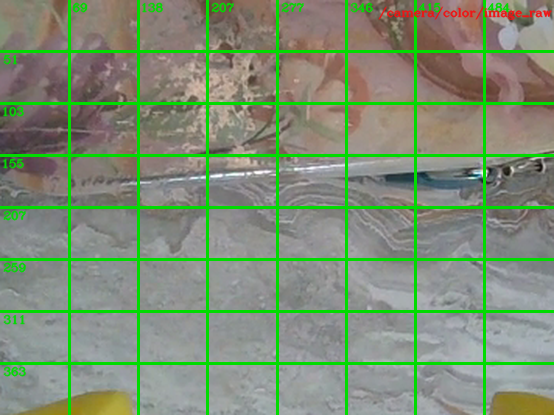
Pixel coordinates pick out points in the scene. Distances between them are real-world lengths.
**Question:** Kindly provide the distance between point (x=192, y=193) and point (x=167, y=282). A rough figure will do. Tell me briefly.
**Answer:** Roughly 28 millimetres.

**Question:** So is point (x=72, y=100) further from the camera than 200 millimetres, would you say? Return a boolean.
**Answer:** False

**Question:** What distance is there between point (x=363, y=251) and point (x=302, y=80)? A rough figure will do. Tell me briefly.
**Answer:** approx 115 millimetres

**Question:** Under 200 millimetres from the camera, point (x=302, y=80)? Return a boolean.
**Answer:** True

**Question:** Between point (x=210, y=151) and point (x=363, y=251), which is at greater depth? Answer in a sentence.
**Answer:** The farther one is point (x=363, y=251).

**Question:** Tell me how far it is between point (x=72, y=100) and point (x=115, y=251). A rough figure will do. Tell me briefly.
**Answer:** Roughly 95 millimetres.

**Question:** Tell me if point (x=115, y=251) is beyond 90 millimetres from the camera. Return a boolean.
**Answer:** True

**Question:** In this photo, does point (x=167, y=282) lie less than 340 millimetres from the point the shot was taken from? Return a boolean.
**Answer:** True

